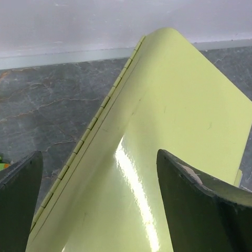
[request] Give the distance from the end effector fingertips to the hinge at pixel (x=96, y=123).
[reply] 5.3 cm
